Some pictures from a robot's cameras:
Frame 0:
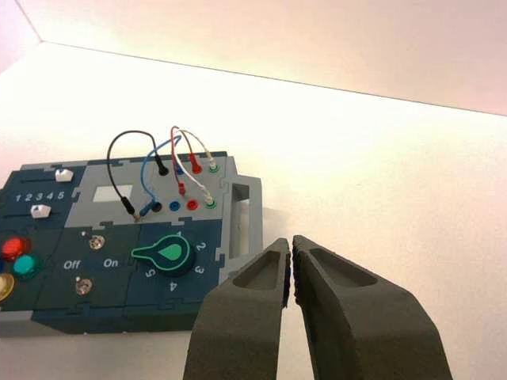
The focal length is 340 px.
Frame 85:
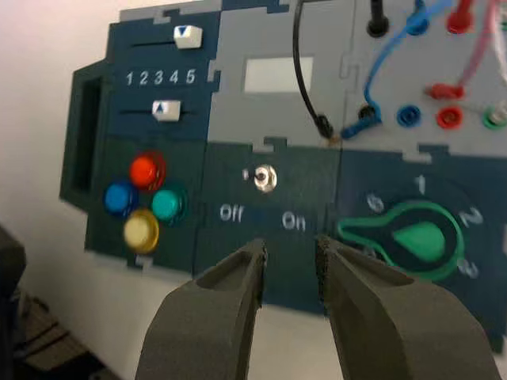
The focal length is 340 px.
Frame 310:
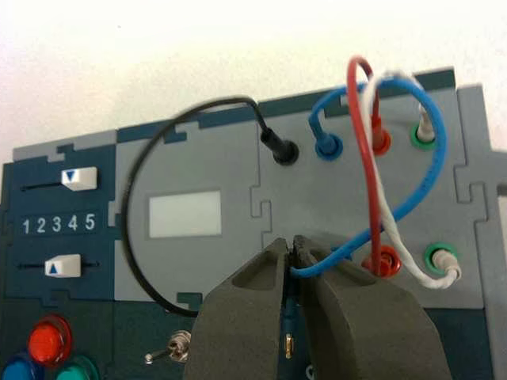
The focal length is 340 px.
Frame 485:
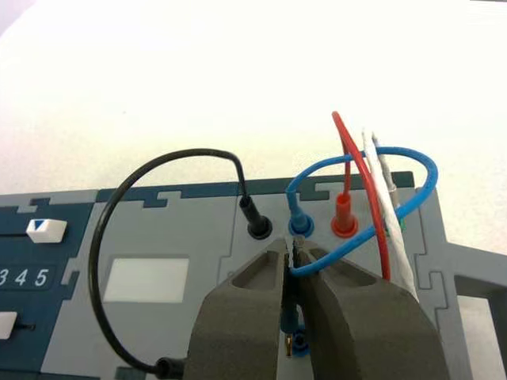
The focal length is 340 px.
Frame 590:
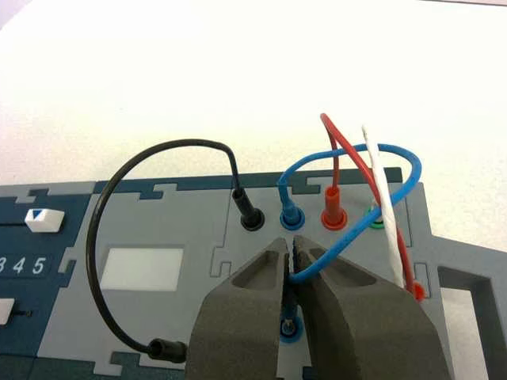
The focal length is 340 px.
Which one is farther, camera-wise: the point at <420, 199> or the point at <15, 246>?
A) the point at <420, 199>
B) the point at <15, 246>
B
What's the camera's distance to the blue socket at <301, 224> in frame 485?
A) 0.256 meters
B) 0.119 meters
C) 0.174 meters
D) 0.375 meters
C
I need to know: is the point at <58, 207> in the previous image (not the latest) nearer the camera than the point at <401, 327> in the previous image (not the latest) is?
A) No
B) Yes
A
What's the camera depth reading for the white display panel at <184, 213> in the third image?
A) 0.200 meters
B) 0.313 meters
A
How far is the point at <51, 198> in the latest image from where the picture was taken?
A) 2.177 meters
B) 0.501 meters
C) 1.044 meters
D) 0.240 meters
D
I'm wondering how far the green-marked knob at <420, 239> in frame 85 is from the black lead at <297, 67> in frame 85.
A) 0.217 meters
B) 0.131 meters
B
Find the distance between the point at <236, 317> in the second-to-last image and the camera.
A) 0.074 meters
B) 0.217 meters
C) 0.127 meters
A
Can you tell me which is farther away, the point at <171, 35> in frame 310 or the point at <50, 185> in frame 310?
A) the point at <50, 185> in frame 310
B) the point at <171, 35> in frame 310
B
